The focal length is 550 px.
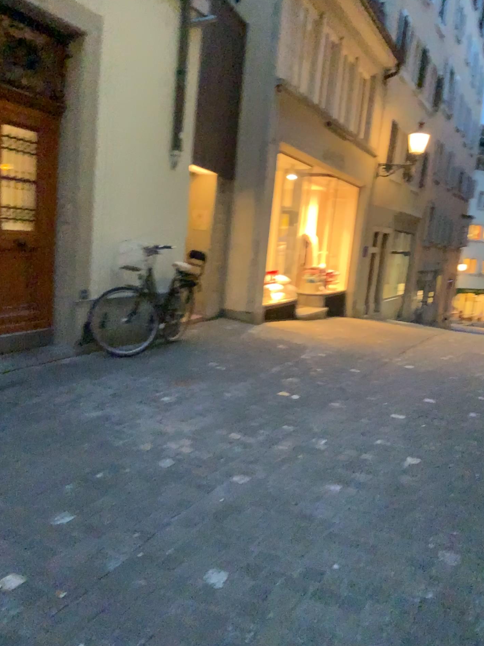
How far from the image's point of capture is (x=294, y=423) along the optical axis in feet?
13.1

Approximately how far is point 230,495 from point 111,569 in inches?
31.5

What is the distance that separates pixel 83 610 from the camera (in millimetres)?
1879

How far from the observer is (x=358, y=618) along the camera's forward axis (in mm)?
1929

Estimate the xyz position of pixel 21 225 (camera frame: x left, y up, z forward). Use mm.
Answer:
(1923, 856, 4773)

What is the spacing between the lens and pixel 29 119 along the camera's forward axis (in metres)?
4.74

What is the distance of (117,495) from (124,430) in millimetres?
840

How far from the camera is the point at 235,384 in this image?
15.9ft

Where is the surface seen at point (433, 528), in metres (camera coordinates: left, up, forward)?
(-0.90, -0.97, 2.60)

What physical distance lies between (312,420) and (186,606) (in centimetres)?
227

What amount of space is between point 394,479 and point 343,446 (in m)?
0.52

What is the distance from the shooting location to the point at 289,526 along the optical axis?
252cm

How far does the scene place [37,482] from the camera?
269 centimetres

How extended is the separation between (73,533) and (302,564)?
37.8 inches

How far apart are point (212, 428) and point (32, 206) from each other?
8.84ft

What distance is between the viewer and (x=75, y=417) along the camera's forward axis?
358 cm

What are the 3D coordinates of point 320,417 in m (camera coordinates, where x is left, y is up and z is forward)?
(-0.59, -0.72, 4.15)

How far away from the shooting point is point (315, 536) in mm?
2448
